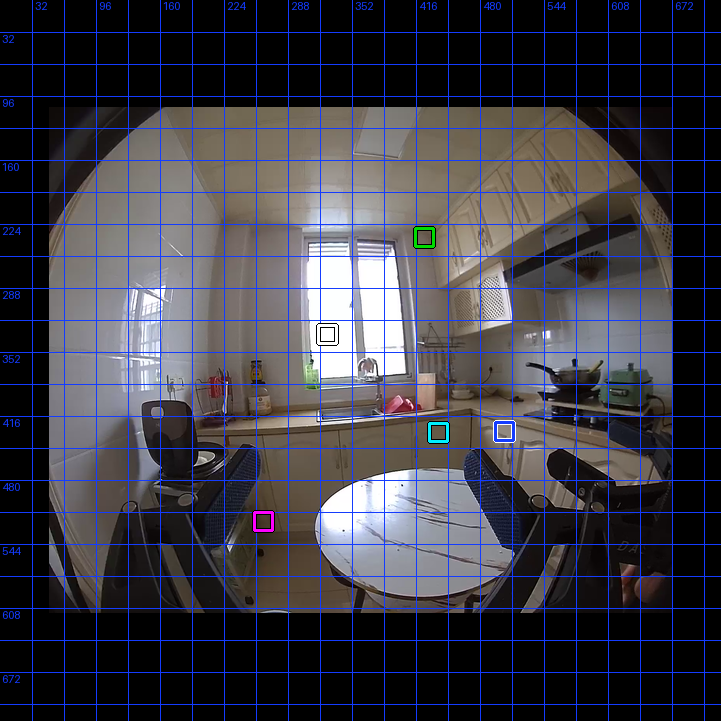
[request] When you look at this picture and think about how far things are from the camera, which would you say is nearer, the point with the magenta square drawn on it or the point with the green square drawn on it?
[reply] The point with the magenta square drawn on it
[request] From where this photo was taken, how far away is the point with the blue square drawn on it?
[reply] 4.0 feet
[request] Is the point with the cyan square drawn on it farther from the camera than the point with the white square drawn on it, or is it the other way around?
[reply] The point with the white square drawn on it
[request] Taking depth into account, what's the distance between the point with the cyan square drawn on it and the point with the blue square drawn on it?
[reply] 1.4 feet
